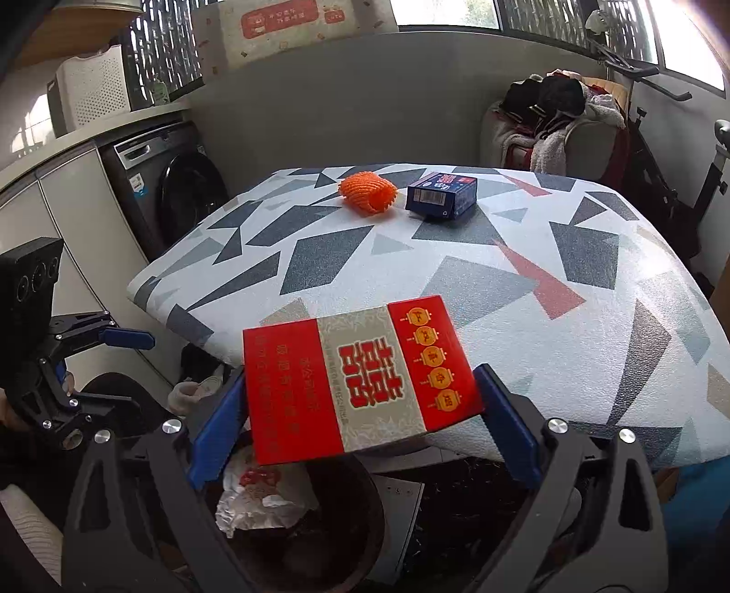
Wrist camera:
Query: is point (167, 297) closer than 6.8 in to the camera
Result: no
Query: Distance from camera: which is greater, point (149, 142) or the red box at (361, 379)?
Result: point (149, 142)
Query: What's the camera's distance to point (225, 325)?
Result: 11.3 in
